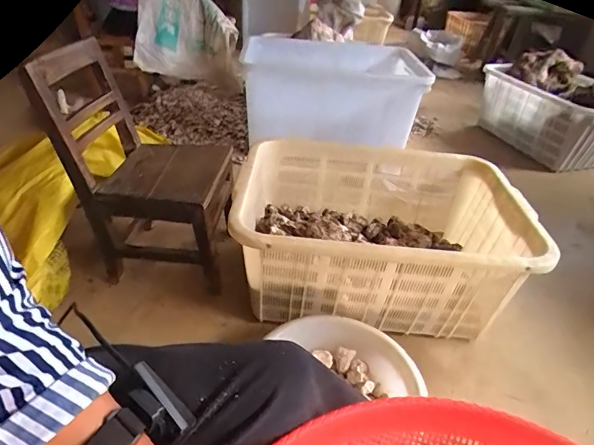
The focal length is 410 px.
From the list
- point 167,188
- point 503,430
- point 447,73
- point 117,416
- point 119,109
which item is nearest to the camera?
point 117,416

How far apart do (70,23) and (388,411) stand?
1.928 m

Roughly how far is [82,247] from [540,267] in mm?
1007

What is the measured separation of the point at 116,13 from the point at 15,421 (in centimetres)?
184.4

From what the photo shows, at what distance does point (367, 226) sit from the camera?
1084 millimetres

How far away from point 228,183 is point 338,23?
1690mm

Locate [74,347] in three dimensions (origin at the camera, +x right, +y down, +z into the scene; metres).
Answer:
(-0.171, 0.096, 0.314)

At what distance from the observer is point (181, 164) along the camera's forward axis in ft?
3.074

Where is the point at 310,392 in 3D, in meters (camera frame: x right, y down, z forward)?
(0.013, 0.166, 0.397)

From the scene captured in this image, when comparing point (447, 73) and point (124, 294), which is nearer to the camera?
point (124, 294)

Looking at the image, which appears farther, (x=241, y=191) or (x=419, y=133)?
(x=419, y=133)

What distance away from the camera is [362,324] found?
2.766ft

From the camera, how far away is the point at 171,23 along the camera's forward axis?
67.94 inches

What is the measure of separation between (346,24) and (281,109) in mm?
1039

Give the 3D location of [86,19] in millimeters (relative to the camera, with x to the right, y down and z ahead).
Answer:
(-826, -799, 1601)

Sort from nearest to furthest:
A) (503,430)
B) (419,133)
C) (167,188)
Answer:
(503,430), (167,188), (419,133)

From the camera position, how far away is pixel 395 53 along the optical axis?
156.8 centimetres

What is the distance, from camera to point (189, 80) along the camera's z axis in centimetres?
181.7

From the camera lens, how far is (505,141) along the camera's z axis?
68.79 inches

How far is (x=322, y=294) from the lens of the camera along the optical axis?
838 millimetres

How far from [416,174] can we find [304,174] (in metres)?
0.301

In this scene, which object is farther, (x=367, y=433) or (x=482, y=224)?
(x=482, y=224)

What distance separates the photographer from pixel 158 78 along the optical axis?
1829mm
